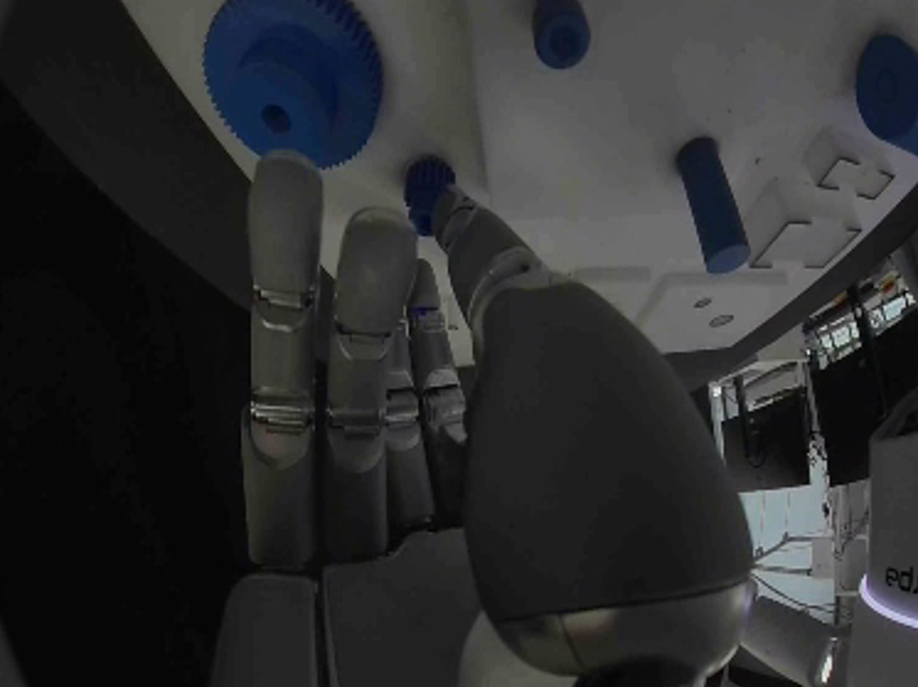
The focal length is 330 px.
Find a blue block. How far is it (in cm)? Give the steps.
Position in the image: (710, 198)
Endpoints: (694, 141), (731, 269)
Size in the image = sqrt((731 - 694)**2 + (269 - 141)**2) = 133 px
Actual size ~ 3.9 cm
Depth = focal length * actual size / size in the image = 330 * 3.9 / 133 = 9.7 cm
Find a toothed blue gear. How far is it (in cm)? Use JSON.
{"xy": [291, 60], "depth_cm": 7.0}
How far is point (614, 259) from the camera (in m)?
0.193
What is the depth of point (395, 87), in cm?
9.9
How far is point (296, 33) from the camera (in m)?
0.068
